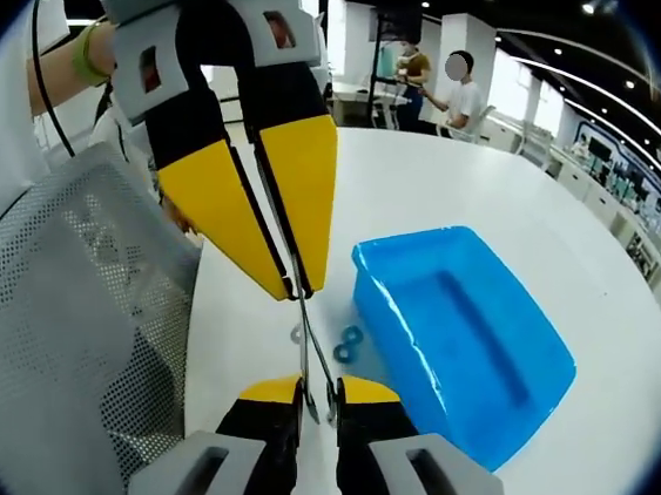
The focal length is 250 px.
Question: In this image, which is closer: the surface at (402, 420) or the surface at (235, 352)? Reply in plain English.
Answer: Between the surface at (235, 352) and the surface at (402, 420), the nearer to the camera turns out to be the surface at (402, 420).

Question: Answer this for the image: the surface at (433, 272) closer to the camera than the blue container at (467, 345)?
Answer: no

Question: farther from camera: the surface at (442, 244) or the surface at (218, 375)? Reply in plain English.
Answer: For the surface at (442, 244) versus the surface at (218, 375), the deeper object is the surface at (442, 244).

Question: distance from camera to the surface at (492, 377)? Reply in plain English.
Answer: The estimated depth of the surface at (492, 377) from the camera is 14.7 centimeters.

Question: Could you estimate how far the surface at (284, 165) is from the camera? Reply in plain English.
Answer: The surface at (284, 165) is at a depth of 6.2 centimeters.

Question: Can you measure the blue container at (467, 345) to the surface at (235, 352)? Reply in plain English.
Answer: The Euclidean distance from the blue container at (467, 345) to the surface at (235, 352) measures 18.3 centimeters.

